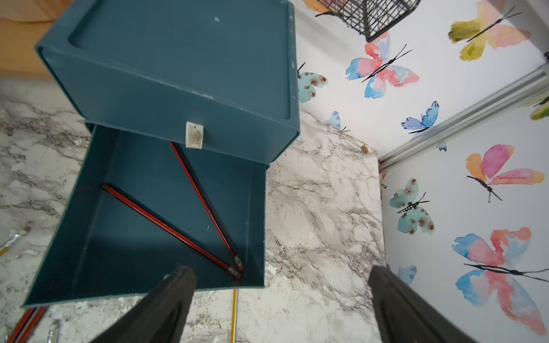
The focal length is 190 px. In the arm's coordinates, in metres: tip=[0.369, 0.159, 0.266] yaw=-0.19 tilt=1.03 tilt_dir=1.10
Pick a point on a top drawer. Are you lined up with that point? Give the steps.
Top drawer: at (151, 66)
Where the gripper would land if it went straight down: (215, 281)
Gap right in the image ~ -0.093 m
Gap up in the image ~ 0.129 m
Image right, in the arm's axes = (cos(yaw), sin(yaw)) = (cos(-0.19), sin(-0.19)) = (0.982, -0.189)
Image up, in the arm's axes = (-sin(yaw), cos(yaw)) = (0.189, 0.982)
Move = gap right * image right + gap up * image up = -0.093 * (0.982, -0.189) + 0.129 * (0.189, 0.982) = (-0.067, 0.144) m
Goal = tip + move = (0.369, 0.159) + (-0.067, 0.144) = (0.302, 0.303) m
Length of the move = sqrt((-0.067)**2 + 0.144**2) = 0.159 m
Lined up (within 0.02 m)? 0.159 >= 0.02, so no
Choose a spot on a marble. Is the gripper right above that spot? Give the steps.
Marble: at (323, 206)
Where the gripper would land if it went straight down: (215, 281)
Gap right in the image ~ 0.233 m
Gap up in the image ~ 0.148 m
Image right, in the arm's axes = (cos(yaw), sin(yaw)) = (cos(-0.19), sin(-0.19)) = (0.982, -0.189)
Image up, in the arm's axes = (-sin(yaw), cos(yaw)) = (0.189, 0.982)
Move = gap right * image right + gap up * image up = 0.233 * (0.982, -0.189) + 0.148 * (0.189, 0.982) = (0.257, 0.101) m
Goal = tip + move = (0.369, 0.159) + (0.257, 0.101) = (0.626, 0.260) m
Length of the move = sqrt(0.257**2 + 0.101**2) = 0.276 m
Lined up (within 0.02 m)? 0.276 >= 0.02, so no
